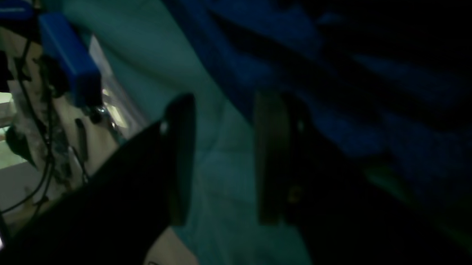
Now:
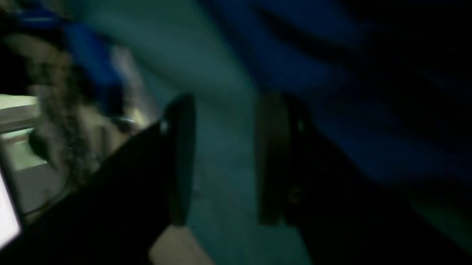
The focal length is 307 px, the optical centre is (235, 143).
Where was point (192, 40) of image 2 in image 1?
[153, 26]
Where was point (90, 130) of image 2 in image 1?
[67, 123]
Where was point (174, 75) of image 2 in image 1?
[140, 62]
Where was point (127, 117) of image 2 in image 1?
[99, 108]
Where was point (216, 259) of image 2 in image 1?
[190, 243]
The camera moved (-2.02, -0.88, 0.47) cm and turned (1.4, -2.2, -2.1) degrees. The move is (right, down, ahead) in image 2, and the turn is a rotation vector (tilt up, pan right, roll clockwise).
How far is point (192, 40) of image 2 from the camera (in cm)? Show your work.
In image 1: (153, 26)
Lens distortion: small
Without the rotation = (153, 26) rotated by (-1.4, 2.2, 2.1) degrees = (170, 33)
Parallax in x = 170 − 192 = -22 px
Pixels from centre = 170 − 235 = -65 px
Depth = (focal length × move right − pixels from centre × move ahead) ÷ parallax = (307 × (-2.02) − (-65) × 0.47) ÷ (-22) = (-620.14 − (-30.55)) ÷ (-22) = -589.59 ÷ (-22) = 26.8 cm
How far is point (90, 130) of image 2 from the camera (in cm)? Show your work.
In image 1: (67, 123)
Lens distortion: small
Without the rotation = (67, 123) rotated by (-1.4, 2.2, 2.1) degrees = (83, 125)
Parallax in x = 83 − 90 = -7 px, too small to triangulate
Depth by eye ≈ 73.7 cm
